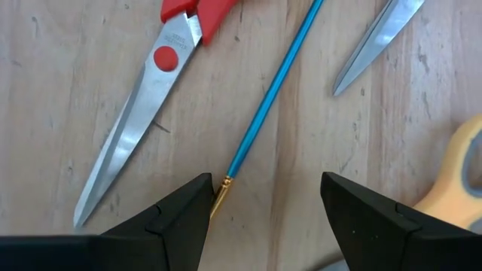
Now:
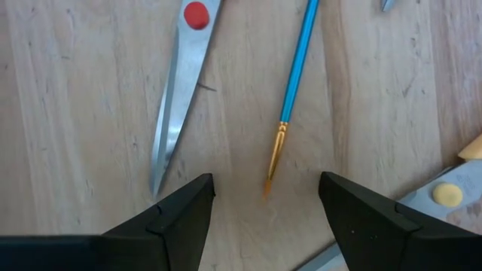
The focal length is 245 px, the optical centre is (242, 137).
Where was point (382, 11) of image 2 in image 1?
[333, 95]
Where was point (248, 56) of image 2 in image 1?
[208, 106]
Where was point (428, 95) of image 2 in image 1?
[360, 176]
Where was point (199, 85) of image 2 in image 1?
[154, 123]
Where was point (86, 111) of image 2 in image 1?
[24, 123]
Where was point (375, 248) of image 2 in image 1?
on the gripper
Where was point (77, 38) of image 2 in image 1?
[35, 47]
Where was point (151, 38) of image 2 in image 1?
[115, 67]
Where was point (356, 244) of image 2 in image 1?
on the gripper
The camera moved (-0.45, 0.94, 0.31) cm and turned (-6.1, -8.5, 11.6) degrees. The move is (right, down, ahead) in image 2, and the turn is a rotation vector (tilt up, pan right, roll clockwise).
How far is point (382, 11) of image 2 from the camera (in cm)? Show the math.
Same point in image 1: (333, 95)
Lens distortion: small
With the camera's turn undone = (333, 95) rotated by (6.1, 8.5, -11.6) degrees = (366, 40)
Disparity in y = 40 - 11 = 29 px
Pixels from centre = 40 - 137 = -97 px
Depth = (focal length × move down - pixels from centre × move ahead) / disparity = (245 × 0.94 - (-97) × 0.31) / 29 = (230.3 - (-30.07)) / 29 = 260.37 / 29 = 9.0 cm
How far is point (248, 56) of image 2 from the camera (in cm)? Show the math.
Same point in image 1: (208, 106)
Lens distortion: small
With the camera's turn undone = (208, 106) rotated by (6.1, 8.5, -11.6) degrees = (236, 84)
Disparity in y = 84 - 56 = 28 px
Pixels from centre = 84 - 137 = -53 px
Depth = (focal length × move down - pixels from centre × move ahead) / disparity = (245 × 0.94 - (-53) × 0.31) / 28 = (230.3 - (-16.43)) / 28 = 246.73 / 28 = 8.8 cm
